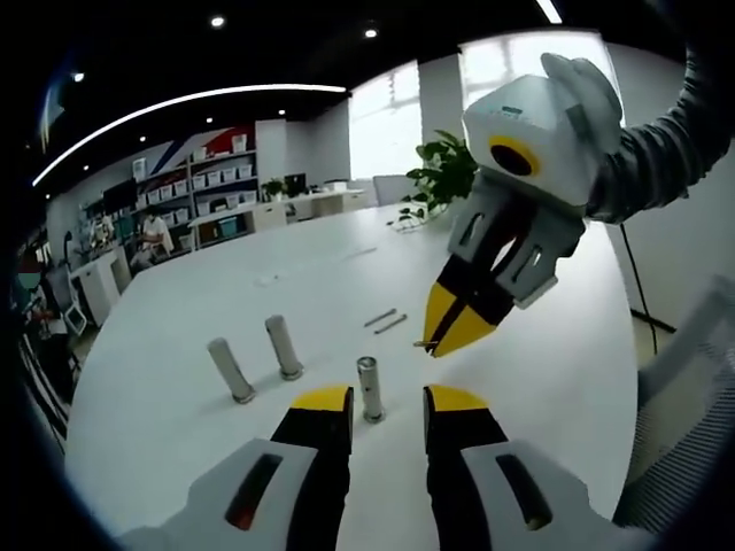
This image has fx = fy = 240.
Tell me how far into the scene pixel (x=510, y=279) sits, measured from the camera. In meters, please. Format: JSON
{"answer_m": 0.130}
Give me the depth of pixel (x=579, y=172). In meters, please. Format: JSON
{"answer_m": 0.071}
Is pixel (x=239, y=94) further back in the scene than pixel (x=464, y=409)? Format: JSON
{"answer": true}
At what distance from the camera does pixel (x=279, y=250) appear (meters)? Format: JSON
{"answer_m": 0.637}
What's the depth of pixel (x=293, y=380) in this frame (meters)? Format: JSON
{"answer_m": 0.216}
Estimate, in the real 3D scene, the distance from pixel (x=457, y=171) to pixel (x=279, y=250). In meters, please. Format: JSON
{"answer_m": 0.617}
